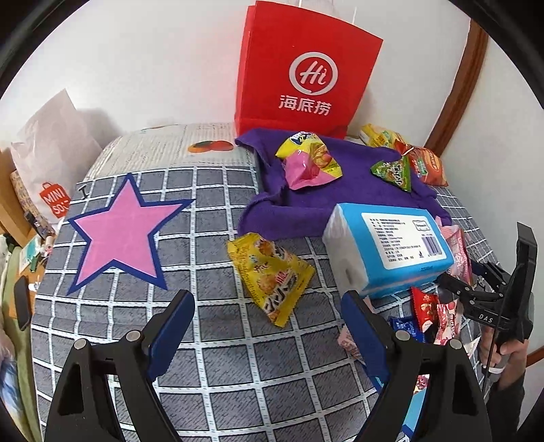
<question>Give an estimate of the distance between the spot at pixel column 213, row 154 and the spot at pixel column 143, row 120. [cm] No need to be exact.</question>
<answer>23</answer>
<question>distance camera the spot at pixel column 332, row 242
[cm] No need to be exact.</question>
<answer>21</answer>
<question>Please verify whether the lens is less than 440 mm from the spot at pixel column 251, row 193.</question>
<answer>yep</answer>
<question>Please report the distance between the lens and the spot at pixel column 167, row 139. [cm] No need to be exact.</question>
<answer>34</answer>
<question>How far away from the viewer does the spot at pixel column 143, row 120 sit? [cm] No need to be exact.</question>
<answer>35</answer>
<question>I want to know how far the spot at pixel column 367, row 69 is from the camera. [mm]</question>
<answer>254</answer>
